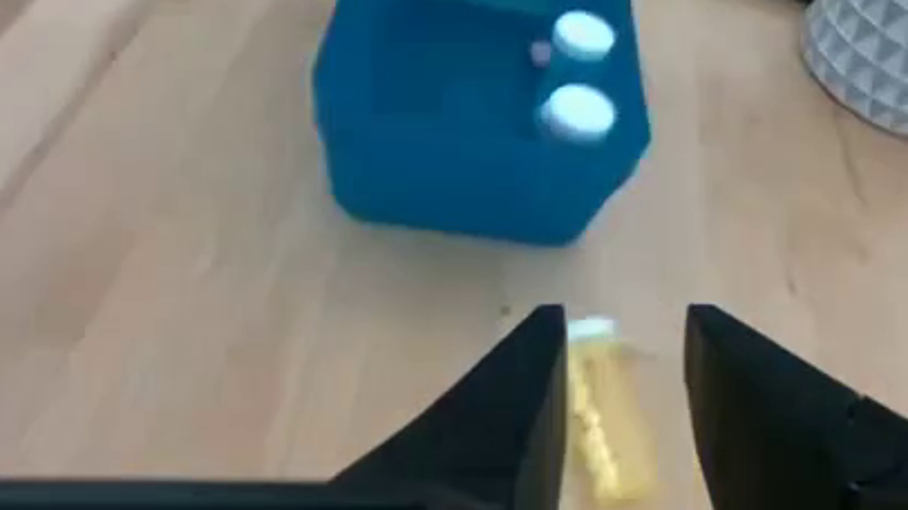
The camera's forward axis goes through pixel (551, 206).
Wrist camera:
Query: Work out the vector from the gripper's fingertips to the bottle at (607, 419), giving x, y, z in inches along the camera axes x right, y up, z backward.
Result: (0.4, -2.4, -6.3)
